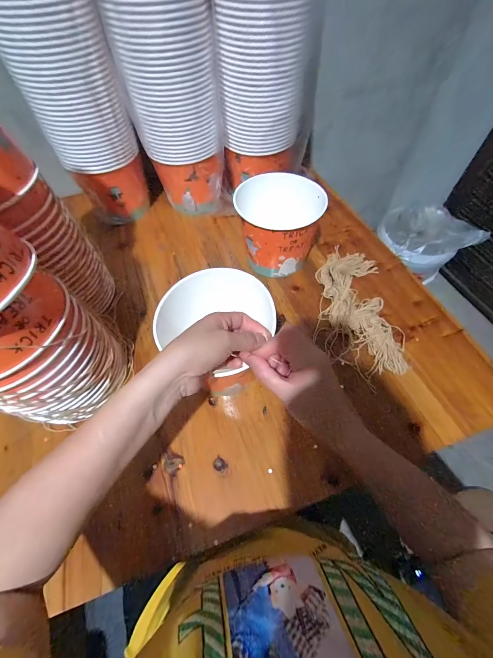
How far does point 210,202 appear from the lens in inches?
25.84

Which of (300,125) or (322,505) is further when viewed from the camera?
(300,125)

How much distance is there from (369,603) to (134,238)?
71.9 cm

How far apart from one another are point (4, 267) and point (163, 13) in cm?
47.6

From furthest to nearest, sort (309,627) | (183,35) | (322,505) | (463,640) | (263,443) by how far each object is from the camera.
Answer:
(183,35), (263,443), (322,505), (463,640), (309,627)

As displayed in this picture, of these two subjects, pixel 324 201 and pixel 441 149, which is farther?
pixel 441 149

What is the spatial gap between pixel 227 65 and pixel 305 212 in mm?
293

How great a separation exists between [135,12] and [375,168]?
98.0cm

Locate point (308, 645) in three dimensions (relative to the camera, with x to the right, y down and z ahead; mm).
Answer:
(45, 229, 195)

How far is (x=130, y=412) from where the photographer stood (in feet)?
0.764

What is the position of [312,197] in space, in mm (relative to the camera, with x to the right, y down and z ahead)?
(120, -238, 488)

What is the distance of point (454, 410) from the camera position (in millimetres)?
408

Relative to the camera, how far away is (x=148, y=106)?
49.9cm

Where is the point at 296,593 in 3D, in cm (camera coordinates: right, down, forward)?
(4.2, 22.6, 22.9)

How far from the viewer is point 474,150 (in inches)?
42.62

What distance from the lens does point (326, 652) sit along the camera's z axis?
18.9cm

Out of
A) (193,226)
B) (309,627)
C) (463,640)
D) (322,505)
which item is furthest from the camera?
(193,226)

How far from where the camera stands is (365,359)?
455mm

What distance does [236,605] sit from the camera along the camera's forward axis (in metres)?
0.217

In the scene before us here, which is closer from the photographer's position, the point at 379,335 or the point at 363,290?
the point at 379,335

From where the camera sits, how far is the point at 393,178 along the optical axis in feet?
3.639

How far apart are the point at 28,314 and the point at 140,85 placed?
1.500 ft

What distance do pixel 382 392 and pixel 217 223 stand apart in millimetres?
519
